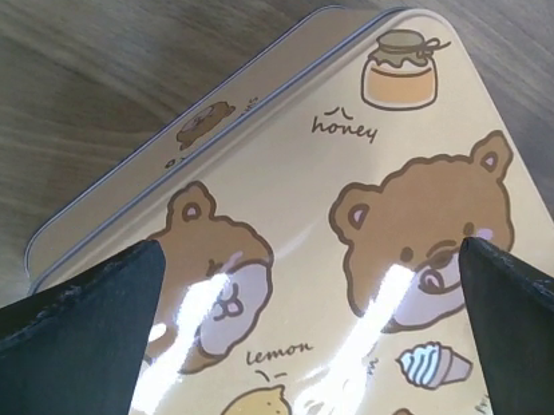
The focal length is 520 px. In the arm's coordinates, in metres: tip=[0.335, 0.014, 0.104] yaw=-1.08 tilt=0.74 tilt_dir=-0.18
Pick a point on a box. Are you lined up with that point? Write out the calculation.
Box: at (312, 200)
Going straight down, the gripper lands at: (267, 220)
Offset right in the picture ~ 0.016 m
Offset up in the picture ~ 0.004 m
Picture right, in the arm's axes = (cos(yaw), sin(yaw)) = (cos(-1.08), sin(-1.08)) = (0.471, -0.882)
Picture up, in the arm's axes = (-sin(yaw), cos(yaw)) = (0.882, 0.471)
Move = offset right * picture right + offset up * picture up = 0.016 * (0.471, -0.882) + 0.004 * (0.882, 0.471) = (0.011, -0.012) m
Goal = tip + move = (0.335, 0.014) + (0.011, -0.012) = (0.346, 0.002) m
Length of the move = sqrt(0.011**2 + (-0.012)**2) = 0.016 m
Lined up (within 0.02 m)? 0.016 < 0.02, so yes
